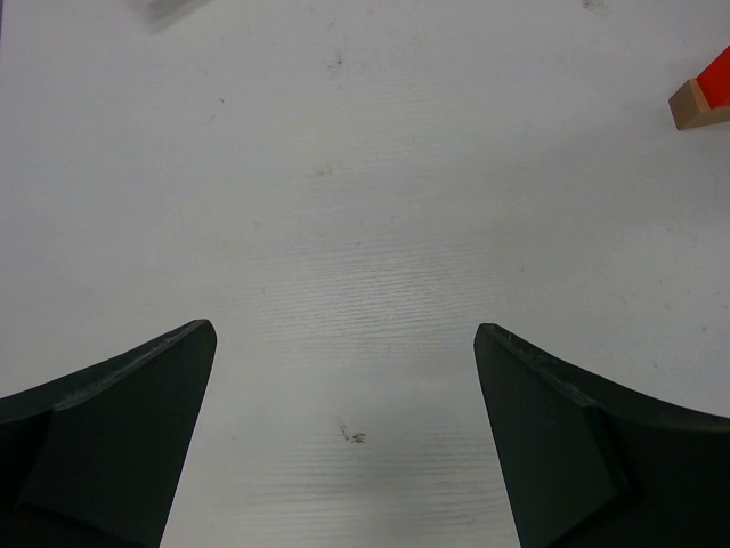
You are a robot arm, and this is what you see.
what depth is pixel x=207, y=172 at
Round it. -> About 13 in from the camera.
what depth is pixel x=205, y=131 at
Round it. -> About 13 in from the camera.
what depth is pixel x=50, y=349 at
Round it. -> About 13 in from the camera.
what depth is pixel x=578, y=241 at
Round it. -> About 12 in from the camera.
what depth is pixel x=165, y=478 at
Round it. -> About 5 in from the camera.
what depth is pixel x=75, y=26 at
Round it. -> About 15 in from the camera.
